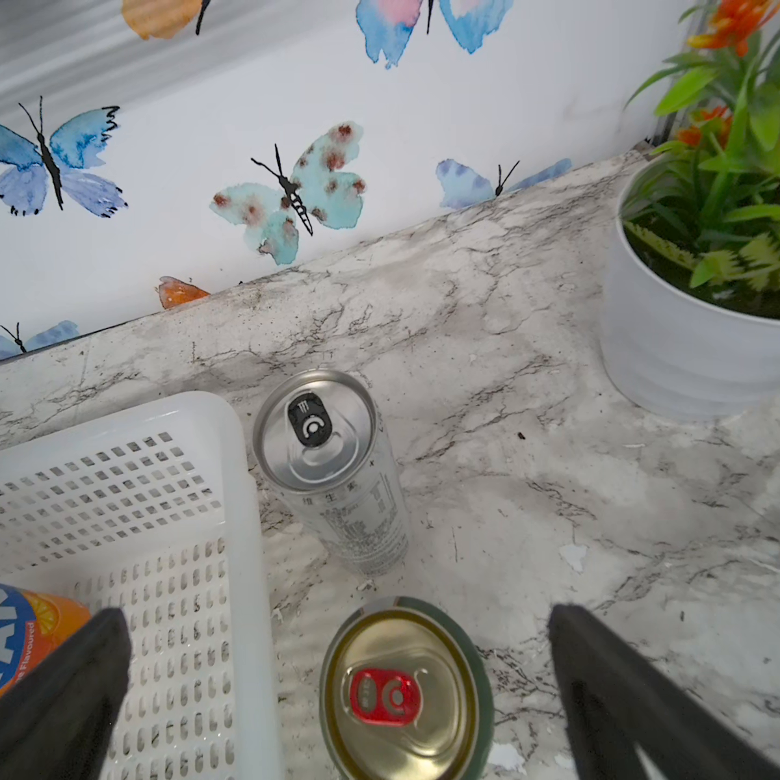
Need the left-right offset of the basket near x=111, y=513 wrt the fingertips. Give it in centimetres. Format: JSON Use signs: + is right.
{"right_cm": -15.2}
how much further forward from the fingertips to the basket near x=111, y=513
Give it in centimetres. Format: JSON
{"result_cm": 17.0}
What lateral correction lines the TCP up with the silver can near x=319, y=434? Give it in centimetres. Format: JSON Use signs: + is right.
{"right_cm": -0.5}
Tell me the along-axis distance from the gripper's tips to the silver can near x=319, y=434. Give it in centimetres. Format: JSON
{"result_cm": 8.9}
